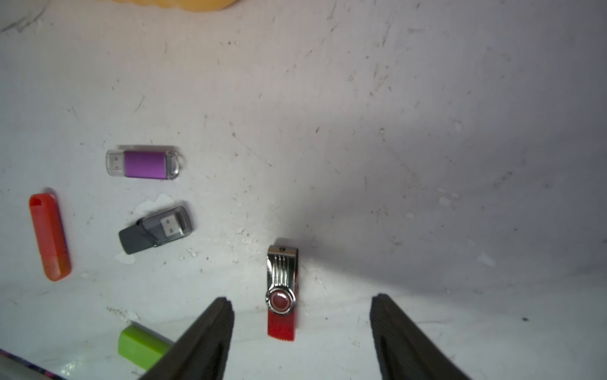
Along the gripper's pointing direction, the red swivel flash drive @ (282,289) lies ahead of the fingertips by three centimetres.
Seen from the wrist camera, the red swivel flash drive @ (282,289) is offset from the fingertips by one centimetre left.
